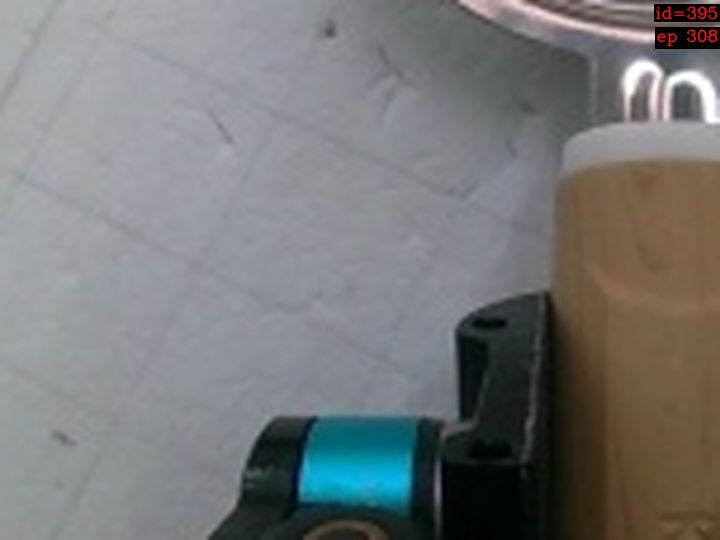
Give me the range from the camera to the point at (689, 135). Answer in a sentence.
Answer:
Along the camera's viewing axis, the point at (689, 135) is 84 mm out.
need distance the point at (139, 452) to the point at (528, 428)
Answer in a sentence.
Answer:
The point at (139, 452) and the point at (528, 428) sit about 60 mm from each other.
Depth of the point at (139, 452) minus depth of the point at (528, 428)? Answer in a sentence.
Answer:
The difference in camera distance, the point at (139, 452) minus the point at (528, 428), is 48 mm.
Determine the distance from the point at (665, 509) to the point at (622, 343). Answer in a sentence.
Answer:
The actual distance between the point at (665, 509) and the point at (622, 343) is close to 14 mm.
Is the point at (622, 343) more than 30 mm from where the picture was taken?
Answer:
yes
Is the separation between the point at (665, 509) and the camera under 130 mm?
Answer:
yes
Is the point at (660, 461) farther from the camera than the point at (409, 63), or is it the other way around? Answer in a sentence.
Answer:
Of the point at (660, 461) and the point at (409, 63), the one sitting further away is the point at (409, 63).
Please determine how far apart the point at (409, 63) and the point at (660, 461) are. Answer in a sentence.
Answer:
In the real scene, the point at (409, 63) and the point at (660, 461) are separated by 61 mm, point to point.
